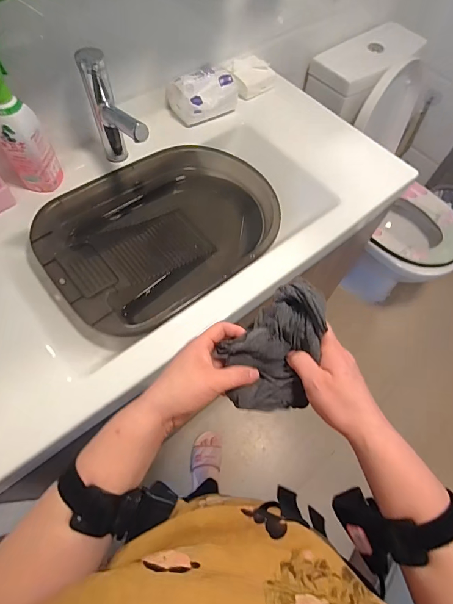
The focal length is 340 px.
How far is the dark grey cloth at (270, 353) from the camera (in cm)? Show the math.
Edge pixels: (296, 279), (296, 408)
Actual size: about 13.8 cm
Size in the image = 408 - 279 = 129 px
Distance = focal length * actual size / size in the image = 340 * 13.8 / 129 = 36.4 cm
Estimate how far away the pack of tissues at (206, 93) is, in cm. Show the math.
Edge pixels: (169, 108), (236, 82)
Actual size: about 16.5 cm
Size in the image = sqrt((236 - 169)^2 + (108 - 82)^2) = 72 px
Distance = focal length * actual size / size in the image = 340 * 16.5 / 72 = 77.9 cm
